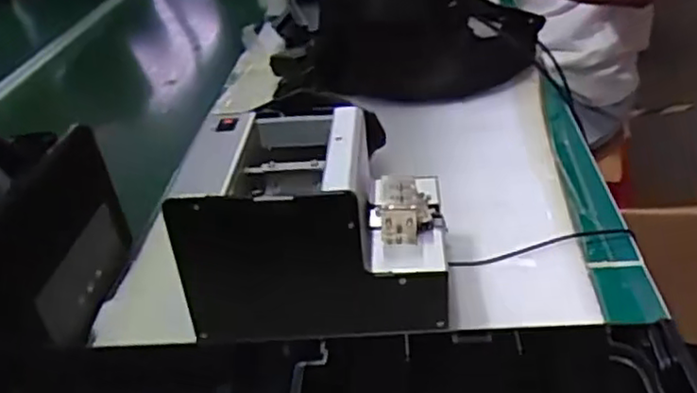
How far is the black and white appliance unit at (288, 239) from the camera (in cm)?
50.5
